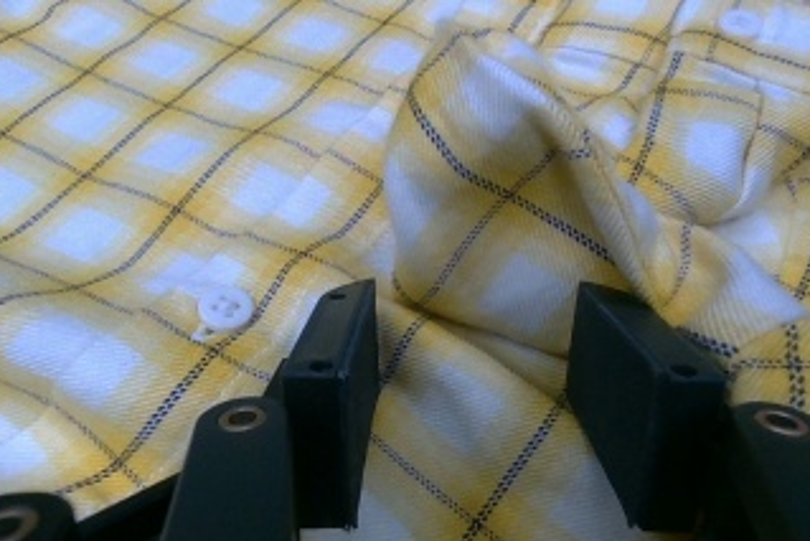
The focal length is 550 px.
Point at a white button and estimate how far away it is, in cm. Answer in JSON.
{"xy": [224, 303], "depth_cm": 11.3}
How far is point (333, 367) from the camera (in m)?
0.071
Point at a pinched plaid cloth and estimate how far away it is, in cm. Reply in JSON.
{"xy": [151, 153], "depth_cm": 13.8}
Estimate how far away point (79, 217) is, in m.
0.129
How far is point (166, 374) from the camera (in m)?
0.105
